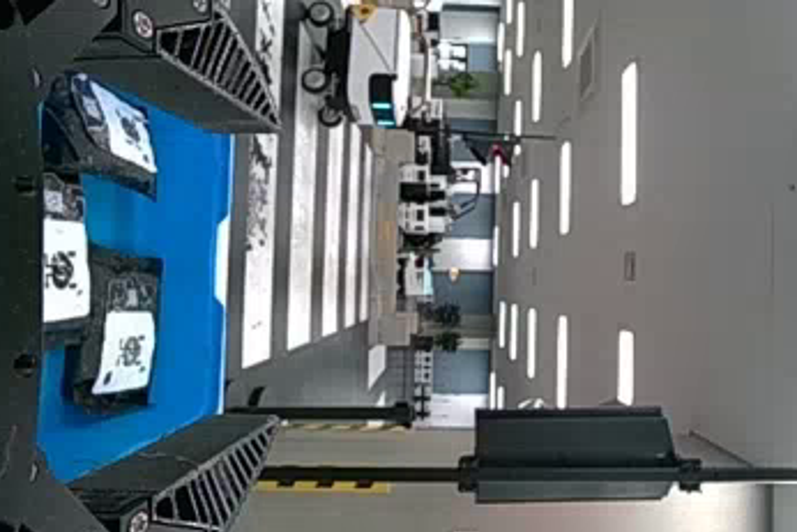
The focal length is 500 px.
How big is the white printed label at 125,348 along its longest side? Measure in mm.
64 mm.

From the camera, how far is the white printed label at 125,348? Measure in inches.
16.1 in.

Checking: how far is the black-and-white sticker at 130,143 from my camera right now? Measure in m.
0.387 m.

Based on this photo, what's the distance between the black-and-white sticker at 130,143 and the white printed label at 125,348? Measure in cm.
16.6 cm.

